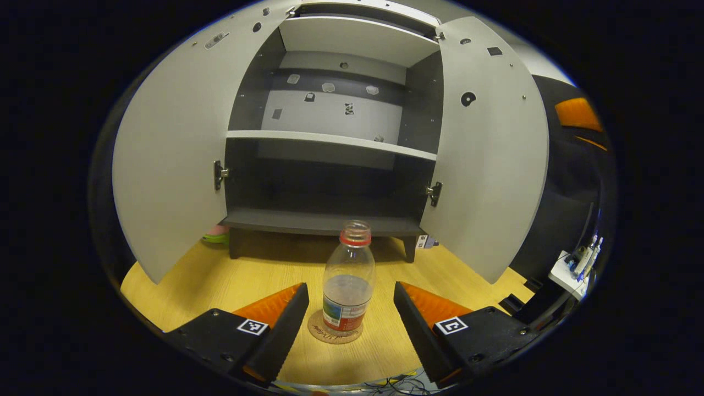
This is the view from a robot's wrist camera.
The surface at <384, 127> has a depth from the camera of 23.0 inches.
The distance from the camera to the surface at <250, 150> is 16.4 inches.
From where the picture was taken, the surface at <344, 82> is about 19.7 inches away.
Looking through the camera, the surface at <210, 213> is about 9.1 inches away.
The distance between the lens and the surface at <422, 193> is 15.6 inches.
